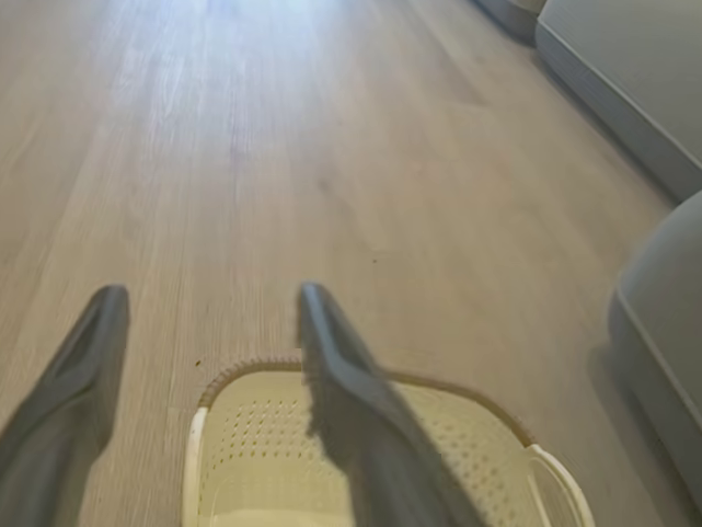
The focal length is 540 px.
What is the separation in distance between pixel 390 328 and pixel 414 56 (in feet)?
3.54

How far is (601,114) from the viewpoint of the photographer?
1500mm

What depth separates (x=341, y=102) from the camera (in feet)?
4.12

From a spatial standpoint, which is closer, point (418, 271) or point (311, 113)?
point (418, 271)

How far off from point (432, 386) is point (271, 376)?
150 millimetres

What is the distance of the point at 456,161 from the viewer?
118.9cm

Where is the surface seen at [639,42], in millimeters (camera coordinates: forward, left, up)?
(1382, -662, 520)

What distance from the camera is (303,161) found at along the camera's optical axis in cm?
102.7

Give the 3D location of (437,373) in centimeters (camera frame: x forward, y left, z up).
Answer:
(74.7, -10.7, -14.2)

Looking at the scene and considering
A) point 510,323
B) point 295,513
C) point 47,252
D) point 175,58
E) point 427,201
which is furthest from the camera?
point 175,58

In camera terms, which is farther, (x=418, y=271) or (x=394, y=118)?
(x=394, y=118)

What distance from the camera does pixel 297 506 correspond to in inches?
21.32

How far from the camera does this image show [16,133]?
838 millimetres

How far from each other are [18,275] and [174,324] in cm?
22.3

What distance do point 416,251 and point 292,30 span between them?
0.92 metres

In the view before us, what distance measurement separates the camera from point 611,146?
4.812 feet

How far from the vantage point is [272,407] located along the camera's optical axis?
1.622ft

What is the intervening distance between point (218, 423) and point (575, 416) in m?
0.50

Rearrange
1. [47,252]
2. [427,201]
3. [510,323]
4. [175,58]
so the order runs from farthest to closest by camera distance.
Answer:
1. [175,58]
2. [427,201]
3. [510,323]
4. [47,252]

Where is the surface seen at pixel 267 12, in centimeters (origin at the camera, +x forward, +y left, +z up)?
(157.5, 24.8, 76.4)

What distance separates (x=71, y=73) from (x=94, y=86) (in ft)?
0.24

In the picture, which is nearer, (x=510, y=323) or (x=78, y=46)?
(x=510, y=323)

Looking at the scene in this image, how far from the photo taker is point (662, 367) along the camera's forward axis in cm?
70.3
